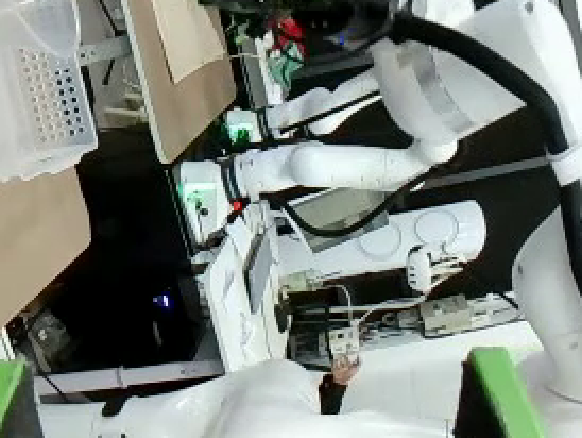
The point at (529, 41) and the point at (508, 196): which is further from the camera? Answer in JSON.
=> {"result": "point at (508, 196)"}
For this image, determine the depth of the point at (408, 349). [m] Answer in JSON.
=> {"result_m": 4.84}
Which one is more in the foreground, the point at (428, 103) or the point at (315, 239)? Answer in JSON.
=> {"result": "point at (428, 103)"}
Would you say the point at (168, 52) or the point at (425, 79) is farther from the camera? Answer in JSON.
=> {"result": "point at (168, 52)"}
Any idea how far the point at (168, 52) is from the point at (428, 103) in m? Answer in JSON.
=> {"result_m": 1.41}
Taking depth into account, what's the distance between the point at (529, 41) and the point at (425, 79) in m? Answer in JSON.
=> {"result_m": 0.10}
